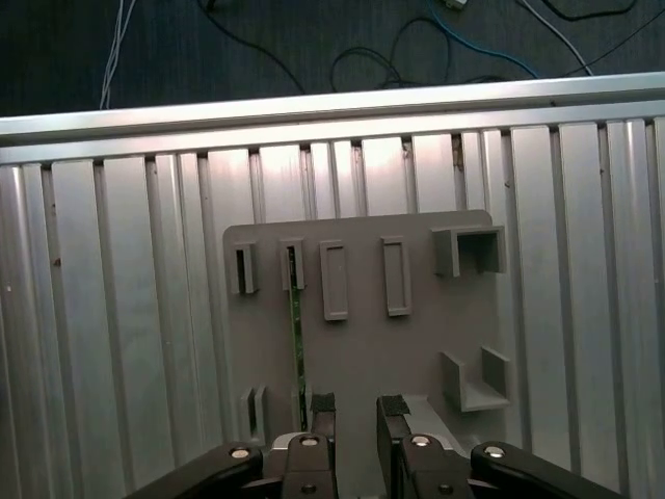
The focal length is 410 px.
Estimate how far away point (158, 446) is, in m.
0.317
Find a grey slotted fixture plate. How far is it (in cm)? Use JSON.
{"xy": [381, 314], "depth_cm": 31.5}
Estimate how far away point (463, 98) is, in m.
0.321
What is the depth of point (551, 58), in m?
1.169
